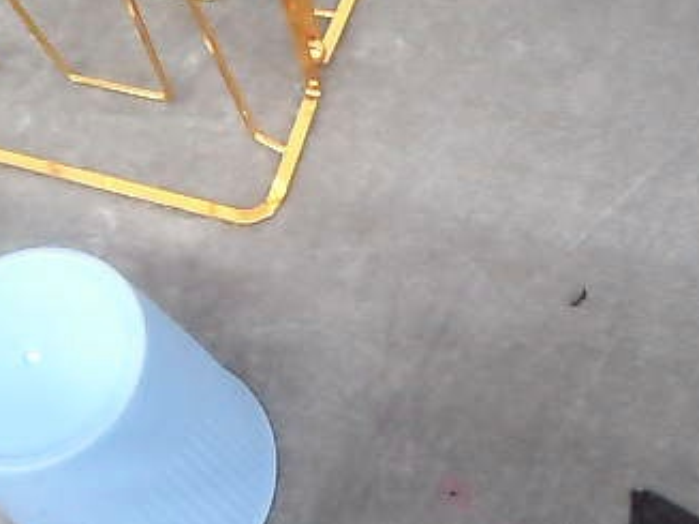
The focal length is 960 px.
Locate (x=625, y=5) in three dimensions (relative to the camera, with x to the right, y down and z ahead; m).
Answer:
(0.105, -0.098, 0.385)

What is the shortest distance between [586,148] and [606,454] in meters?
0.113

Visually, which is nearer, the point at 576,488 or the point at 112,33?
the point at 576,488

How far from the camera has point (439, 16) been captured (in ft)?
1.284

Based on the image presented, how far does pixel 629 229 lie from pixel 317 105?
0.406 feet

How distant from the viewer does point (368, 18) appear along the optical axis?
39.4 centimetres

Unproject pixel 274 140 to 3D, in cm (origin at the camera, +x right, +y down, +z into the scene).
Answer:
(-2.9, -4.7, 37.0)

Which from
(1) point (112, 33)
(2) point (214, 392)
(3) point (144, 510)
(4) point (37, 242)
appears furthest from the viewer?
(1) point (112, 33)

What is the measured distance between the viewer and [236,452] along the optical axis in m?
0.278

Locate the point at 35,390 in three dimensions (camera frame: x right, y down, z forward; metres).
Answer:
(-0.072, 0.029, 0.216)

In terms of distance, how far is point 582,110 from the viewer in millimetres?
366

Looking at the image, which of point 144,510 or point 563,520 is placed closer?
point 144,510

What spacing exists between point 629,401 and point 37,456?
0.623 feet

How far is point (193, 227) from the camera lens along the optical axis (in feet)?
1.170

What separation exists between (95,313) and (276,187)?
0.479 ft

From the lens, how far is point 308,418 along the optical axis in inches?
12.61

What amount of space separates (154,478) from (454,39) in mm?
223

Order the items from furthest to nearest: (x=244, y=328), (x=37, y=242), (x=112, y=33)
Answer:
(x=112, y=33) → (x=37, y=242) → (x=244, y=328)

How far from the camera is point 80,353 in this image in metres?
0.219

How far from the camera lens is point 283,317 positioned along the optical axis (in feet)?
1.107

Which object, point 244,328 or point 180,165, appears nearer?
point 244,328

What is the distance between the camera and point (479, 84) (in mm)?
375

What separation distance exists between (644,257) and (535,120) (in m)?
0.066
